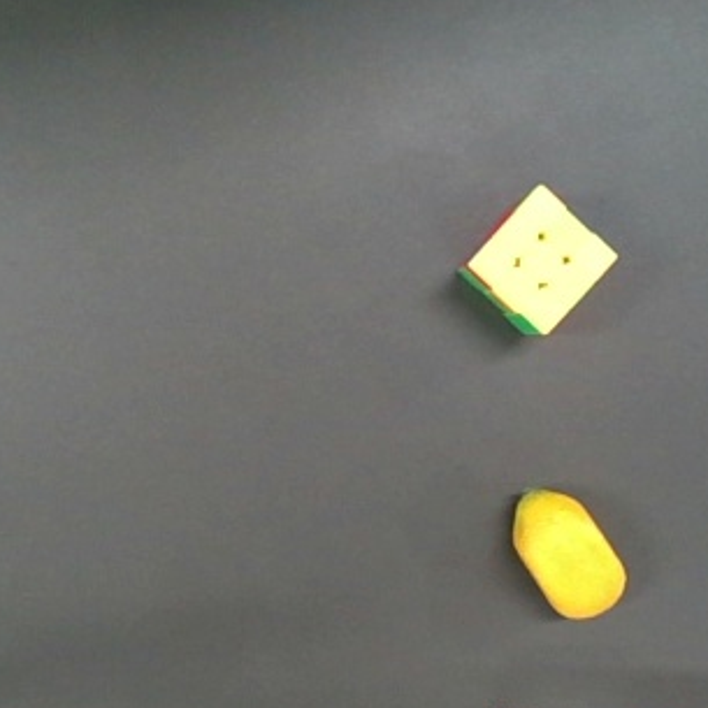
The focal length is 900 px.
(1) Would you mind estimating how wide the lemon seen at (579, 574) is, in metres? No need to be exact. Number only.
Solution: 0.04
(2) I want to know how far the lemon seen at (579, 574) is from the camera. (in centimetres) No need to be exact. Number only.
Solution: 51
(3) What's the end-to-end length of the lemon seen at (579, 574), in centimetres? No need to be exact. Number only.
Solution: 8
